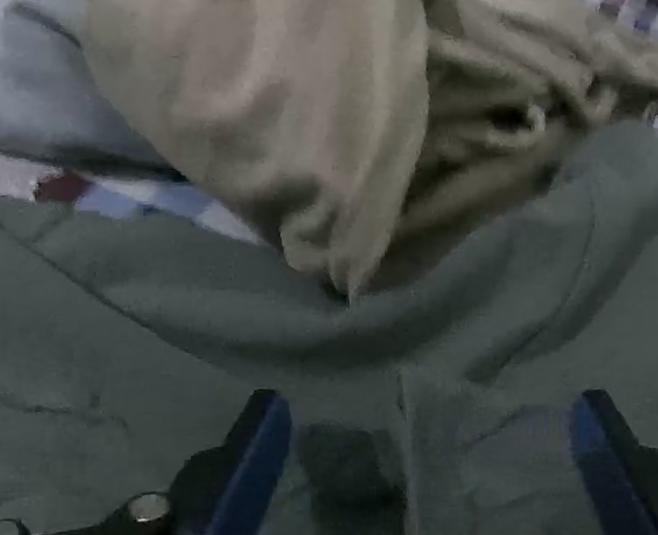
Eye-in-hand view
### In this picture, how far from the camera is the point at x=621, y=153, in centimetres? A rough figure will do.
It's 18 cm away.

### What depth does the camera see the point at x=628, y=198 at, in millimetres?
It's 165 mm away.

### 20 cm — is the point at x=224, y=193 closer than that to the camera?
yes

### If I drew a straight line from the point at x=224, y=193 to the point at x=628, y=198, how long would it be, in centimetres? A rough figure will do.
The distance is about 13 cm.

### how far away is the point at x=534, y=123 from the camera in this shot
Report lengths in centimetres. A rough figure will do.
Depth: 18 cm.

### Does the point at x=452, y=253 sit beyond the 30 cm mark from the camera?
no

